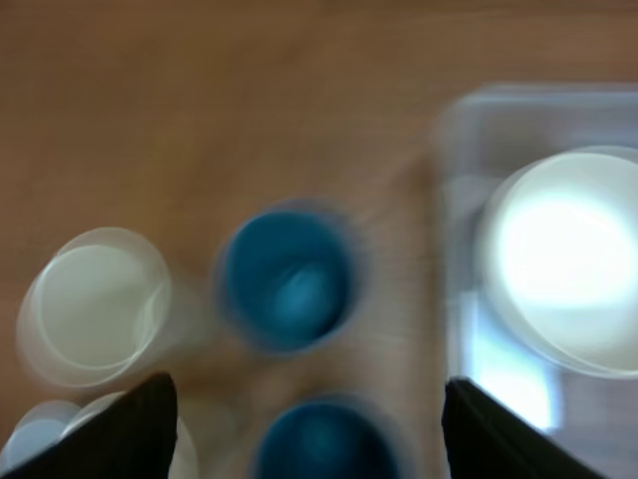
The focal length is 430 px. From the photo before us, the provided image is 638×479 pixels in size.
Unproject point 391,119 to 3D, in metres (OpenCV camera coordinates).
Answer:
(0.080, -0.133, 0.478)

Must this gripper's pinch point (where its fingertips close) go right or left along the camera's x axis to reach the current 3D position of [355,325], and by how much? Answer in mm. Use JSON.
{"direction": "right", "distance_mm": 38}

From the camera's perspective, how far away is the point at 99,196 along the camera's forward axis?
486 millimetres

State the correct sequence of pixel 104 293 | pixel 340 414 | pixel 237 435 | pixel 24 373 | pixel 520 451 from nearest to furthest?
pixel 520 451 < pixel 340 414 < pixel 104 293 < pixel 237 435 < pixel 24 373

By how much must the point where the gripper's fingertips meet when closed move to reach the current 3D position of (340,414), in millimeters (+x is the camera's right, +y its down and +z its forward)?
(15, 74, 170)

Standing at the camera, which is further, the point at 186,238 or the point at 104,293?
the point at 186,238

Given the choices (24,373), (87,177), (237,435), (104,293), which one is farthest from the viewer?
(87,177)

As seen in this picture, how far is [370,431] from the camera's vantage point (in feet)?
0.871

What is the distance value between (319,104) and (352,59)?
70 millimetres

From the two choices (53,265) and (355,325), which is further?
(355,325)

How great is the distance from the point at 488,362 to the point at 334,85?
33.7cm

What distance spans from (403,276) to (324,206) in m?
0.109

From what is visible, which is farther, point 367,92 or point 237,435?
point 367,92

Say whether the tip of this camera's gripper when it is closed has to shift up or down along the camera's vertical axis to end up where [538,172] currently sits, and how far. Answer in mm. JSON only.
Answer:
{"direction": "up", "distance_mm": 89}

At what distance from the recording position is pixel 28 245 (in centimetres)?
47.8

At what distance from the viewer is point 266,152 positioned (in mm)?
482

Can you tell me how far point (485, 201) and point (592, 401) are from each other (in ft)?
0.678

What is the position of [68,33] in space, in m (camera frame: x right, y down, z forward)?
(-0.324, -0.266, 0.550)

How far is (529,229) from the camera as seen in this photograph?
0.391 meters

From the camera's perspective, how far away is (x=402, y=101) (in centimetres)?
48.3

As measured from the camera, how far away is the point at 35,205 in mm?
490

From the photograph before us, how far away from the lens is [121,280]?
336 millimetres

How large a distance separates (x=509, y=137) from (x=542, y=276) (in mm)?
130

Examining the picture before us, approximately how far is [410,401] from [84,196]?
41.5cm

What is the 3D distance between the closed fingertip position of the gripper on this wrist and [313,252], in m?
0.215

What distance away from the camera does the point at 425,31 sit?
504 millimetres

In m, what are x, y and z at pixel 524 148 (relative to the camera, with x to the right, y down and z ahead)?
(0.175, -0.077, 0.368)
